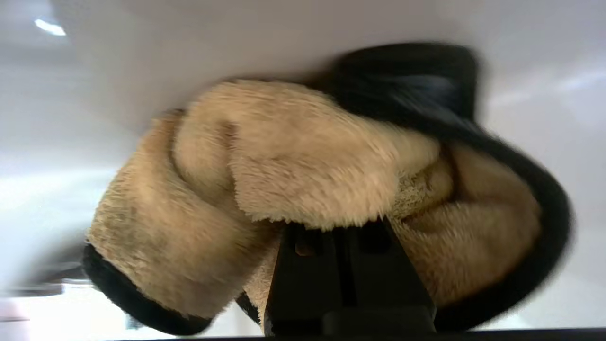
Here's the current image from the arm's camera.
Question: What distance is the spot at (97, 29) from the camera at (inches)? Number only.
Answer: 3.8

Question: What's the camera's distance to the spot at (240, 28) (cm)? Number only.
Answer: 10.4

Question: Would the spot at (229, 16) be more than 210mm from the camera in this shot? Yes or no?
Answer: No

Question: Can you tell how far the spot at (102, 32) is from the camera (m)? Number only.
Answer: 0.099

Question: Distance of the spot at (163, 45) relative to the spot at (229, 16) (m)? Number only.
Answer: 0.026

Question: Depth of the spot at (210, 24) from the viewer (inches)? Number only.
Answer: 4.0

